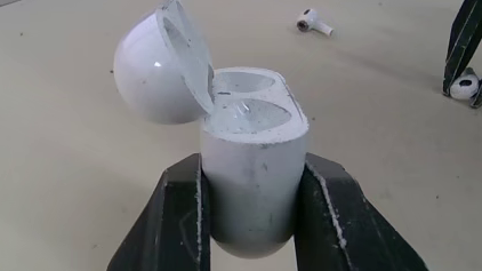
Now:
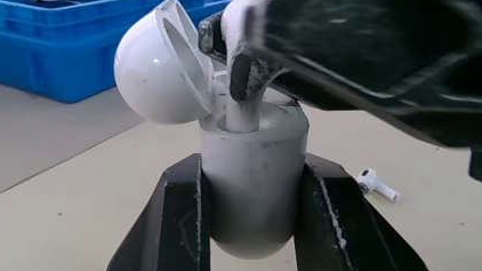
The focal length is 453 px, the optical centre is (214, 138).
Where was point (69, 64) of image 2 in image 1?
out of view
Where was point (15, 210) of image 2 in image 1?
out of view
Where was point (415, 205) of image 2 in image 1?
[350, 41]
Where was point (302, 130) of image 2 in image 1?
on the gripper
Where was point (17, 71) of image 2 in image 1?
out of view
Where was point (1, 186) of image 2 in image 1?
out of view
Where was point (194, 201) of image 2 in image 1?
on the gripper
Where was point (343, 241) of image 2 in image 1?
on the gripper
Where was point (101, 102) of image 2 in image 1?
out of view
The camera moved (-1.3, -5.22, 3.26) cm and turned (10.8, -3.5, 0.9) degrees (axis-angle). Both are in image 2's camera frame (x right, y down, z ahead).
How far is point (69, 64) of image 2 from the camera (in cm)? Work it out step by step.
In image 1: out of view, so can't triangulate
Depth ≈ 38.9 cm
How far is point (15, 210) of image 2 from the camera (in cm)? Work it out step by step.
In image 1: out of view, so can't triangulate
Depth ≈ 26.0 cm
